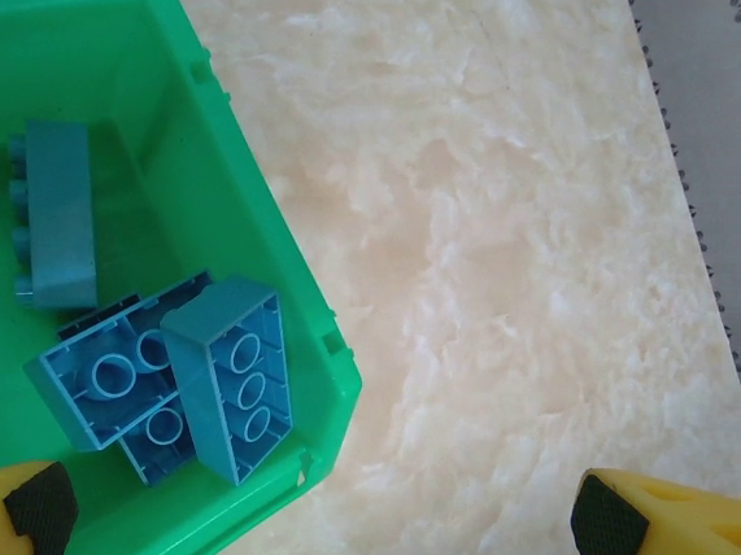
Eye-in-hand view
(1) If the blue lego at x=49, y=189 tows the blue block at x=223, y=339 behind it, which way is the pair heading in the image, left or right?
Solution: left
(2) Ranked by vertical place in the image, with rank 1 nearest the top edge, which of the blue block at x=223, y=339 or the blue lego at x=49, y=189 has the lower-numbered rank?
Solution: the blue lego
